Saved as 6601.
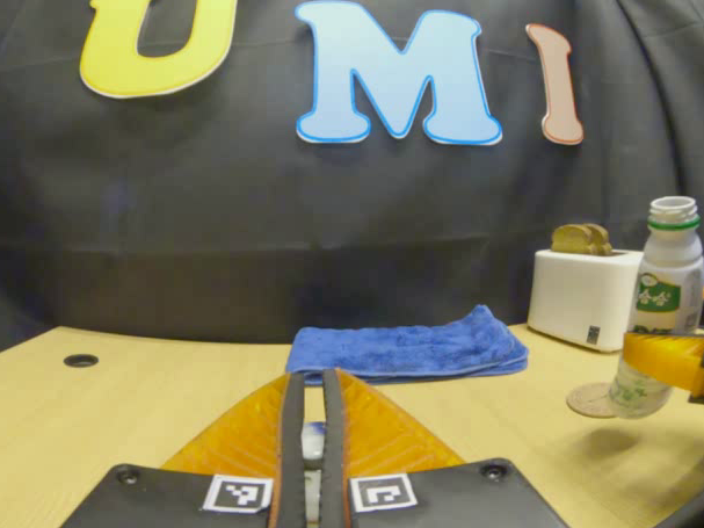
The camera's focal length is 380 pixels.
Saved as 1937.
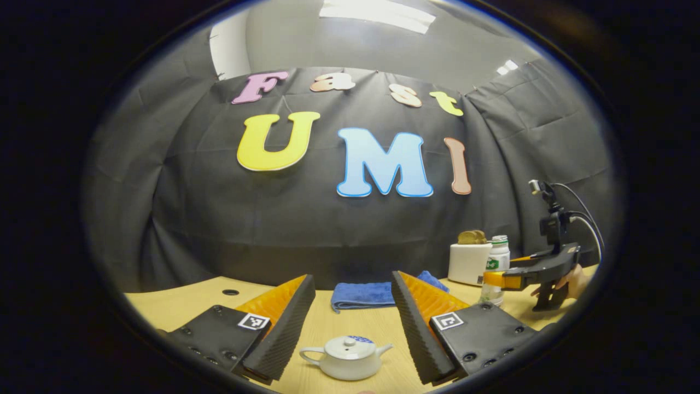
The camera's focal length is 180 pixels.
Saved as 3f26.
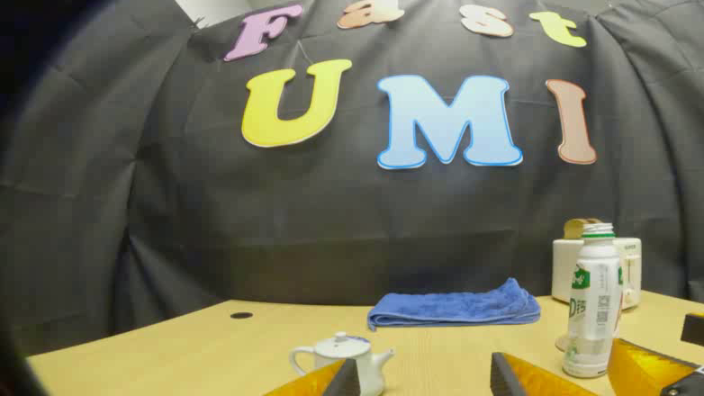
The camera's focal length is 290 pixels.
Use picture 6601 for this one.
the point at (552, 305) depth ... 60.0 cm
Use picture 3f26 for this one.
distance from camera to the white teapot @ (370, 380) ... 25.6 cm
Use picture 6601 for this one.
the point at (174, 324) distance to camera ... 59.5 cm
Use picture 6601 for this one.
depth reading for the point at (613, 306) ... 46.7 cm
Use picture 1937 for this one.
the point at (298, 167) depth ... 61.6 cm
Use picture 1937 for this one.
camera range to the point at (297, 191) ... 59.4 cm
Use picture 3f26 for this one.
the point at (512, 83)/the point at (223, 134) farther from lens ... The point at (223, 134)
